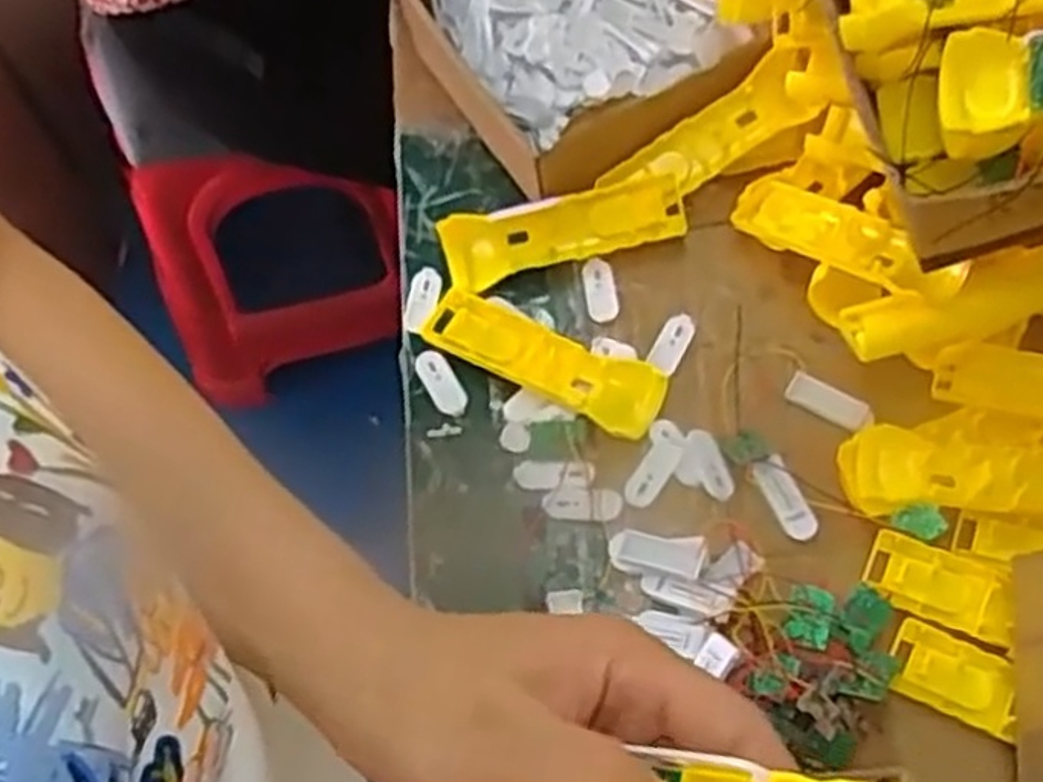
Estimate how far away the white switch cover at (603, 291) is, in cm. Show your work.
Opposite edges: (594, 258), (605, 325)
True size ≈ 4.6 cm
Apparent size = sqrt((605 - 594)^2 + (325 - 258)^2) = 68 px
Focal length ≈ 1080 px
Distance from the camera = focal length * true size / apparent size = 1080 * 4.6 / 68 = 73.1 cm
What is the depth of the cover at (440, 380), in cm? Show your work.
Opposite edges: (422, 351), (461, 417)
True size ≈ 5.0 cm
Apparent size = sqrt((461 - 422)^2 + (417 - 351)^2) = 77 px
Distance from the camera = focal length * true size / apparent size = 1080 * 5.0 / 77 = 70.1 cm
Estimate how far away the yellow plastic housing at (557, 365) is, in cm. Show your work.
Opposite edges: (436, 303), (658, 414)
True size ≈ 16.1 cm
Apparent size = sqrt((658 - 436)^2 + (414 - 303)^2) = 248 px
Distance from the camera = focal length * true size / apparent size = 1080 * 16.1 / 248 = 70.1 cm
